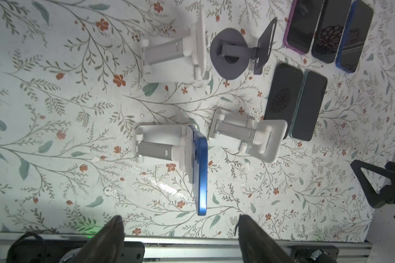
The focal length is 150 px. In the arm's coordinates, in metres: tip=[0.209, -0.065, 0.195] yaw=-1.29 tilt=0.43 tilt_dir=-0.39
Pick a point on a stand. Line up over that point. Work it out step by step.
Stand: pixel (159, 145)
Going straight down, the gripper lands at: (151, 152)
Gap right in the picture ≈ 0.008 m
Gap up in the picture ≈ 0.023 m
Picture right, in the arm's axes = (cos(yaw), sin(yaw)) = (cos(-1.29), sin(-1.29)) = (0.277, -0.961)
Picture up, in the arm's axes = (-sin(yaw), cos(yaw)) = (0.961, 0.277)
Move = gap right × picture right + gap up × picture up = 0.008 × (0.277, -0.961) + 0.023 × (0.961, 0.277) = (0.024, -0.001) m
Target = tip + move = (0.209, -0.065) + (0.024, -0.001) = (0.233, -0.066) m
Distance to move = √(0.024² + (-0.001)²) = 0.024 m
Lined up before moving (within 0.02 m)? 0.024 ≥ 0.02, so no
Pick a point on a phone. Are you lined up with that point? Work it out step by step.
Phone: pixel (200, 166)
Going straight down, the gripper lands at: (151, 152)
Gap right in the picture ≈ 0.028 m
Gap up in the picture ≈ 0.021 m, after correcting for the viewing angle (in raw pixels, the point is below the landing spot)
Picture right, in the arm's axes = (cos(yaw), sin(yaw)) = (cos(-1.29), sin(-1.29)) = (0.277, -0.961)
Picture up, in the arm's axes = (-sin(yaw), cos(yaw)) = (0.961, 0.277)
Move = gap right × picture right + gap up × picture up = 0.028 × (0.277, -0.961) + 0.021 × (0.961, 0.277) = (0.028, -0.021) m
Target = tip + move = (0.209, -0.065) + (0.028, -0.021) = (0.237, -0.086) m
Distance to move = √(0.028² + (-0.021)²) = 0.035 m
Lined up (within 0.02 m)? 0.035 ≥ 0.02, so no
